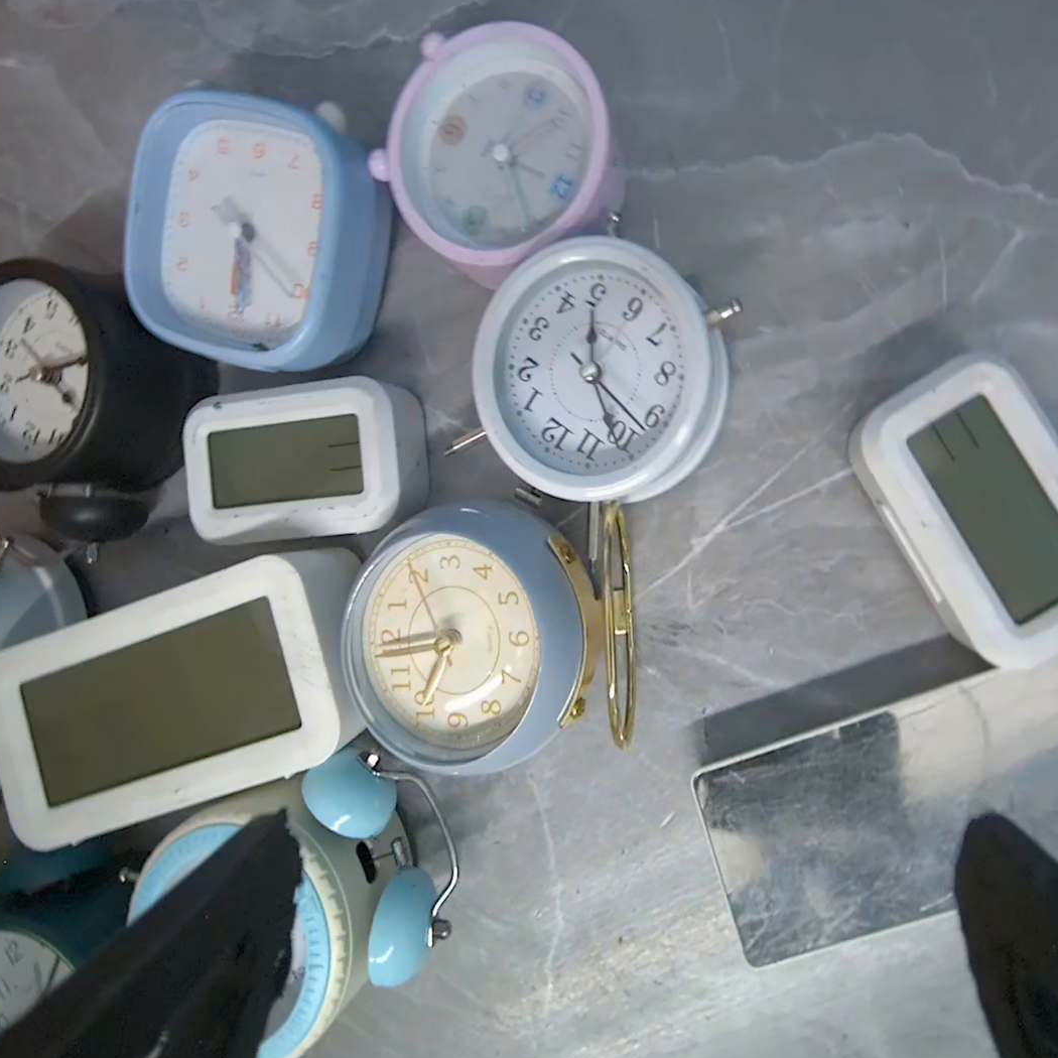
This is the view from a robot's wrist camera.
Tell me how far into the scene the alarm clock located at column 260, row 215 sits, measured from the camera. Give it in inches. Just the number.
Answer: 10.3
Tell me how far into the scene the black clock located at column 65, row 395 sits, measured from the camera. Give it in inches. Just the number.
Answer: 10.5
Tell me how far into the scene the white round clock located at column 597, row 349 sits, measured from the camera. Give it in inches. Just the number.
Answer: 9.1
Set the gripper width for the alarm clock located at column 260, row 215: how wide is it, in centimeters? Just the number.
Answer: 10.0
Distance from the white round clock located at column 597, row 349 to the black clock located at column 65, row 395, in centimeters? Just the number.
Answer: 21.5
